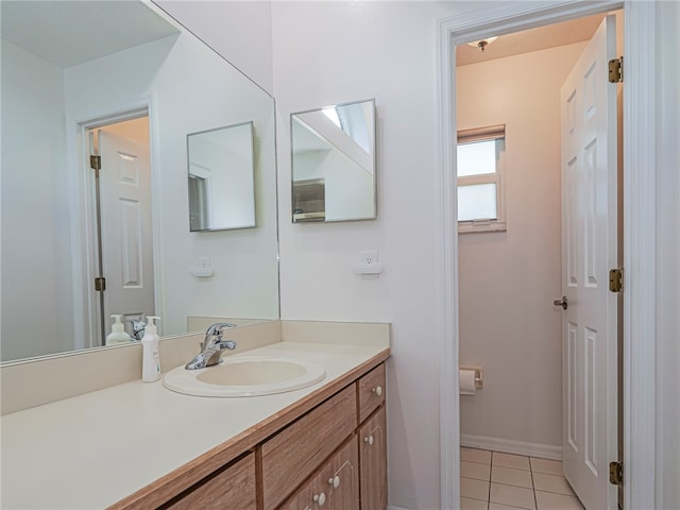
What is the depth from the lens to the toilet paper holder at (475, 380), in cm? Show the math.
Edge pixels: (461, 366), (461, 392)
True span parallel to the image plane ≈ 15.5 cm
Apparent span = 392 - 366 = 26 px
Focal length ≈ 390 px
Distance from the camera = focal length * true span / apparent span = 390 * 15.5 / 26 = 232.5 cm
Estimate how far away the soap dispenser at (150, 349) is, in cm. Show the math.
Edge pixels: (150, 315), (151, 382)
True span parallel to the image plane ≈ 18.7 cm
Apparent span = sqrt((151 - 150)^2 + (382 - 315)^2) = 67 px
Distance from the camera = focal length * true span / apparent span = 390 * 18.7 / 67 = 108.9 cm
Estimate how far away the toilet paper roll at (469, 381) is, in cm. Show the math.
Edge pixels: (467, 369), (468, 395)
True span parallel to the image plane ≈ 15.4 cm
Apparent span = sqrt((468 - 467)^2 + (395 - 369)^2) = 26 px
Distance from the camera = focal length * true span / apparent span = 390 * 15.4 / 26 = 231.0 cm
